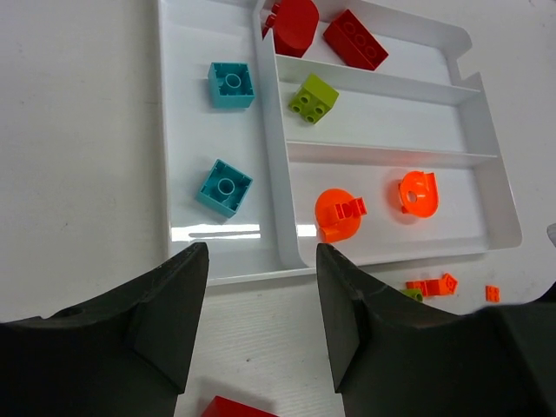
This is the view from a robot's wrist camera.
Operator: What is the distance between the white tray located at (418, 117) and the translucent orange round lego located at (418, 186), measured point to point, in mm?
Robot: 95 millimetres
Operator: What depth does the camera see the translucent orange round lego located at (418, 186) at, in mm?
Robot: 335 millimetres
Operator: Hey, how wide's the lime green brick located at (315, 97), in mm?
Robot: 31 millimetres
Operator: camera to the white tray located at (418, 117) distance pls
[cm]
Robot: 38.1 centimetres
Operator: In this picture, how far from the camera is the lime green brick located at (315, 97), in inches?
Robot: 11.5 inches
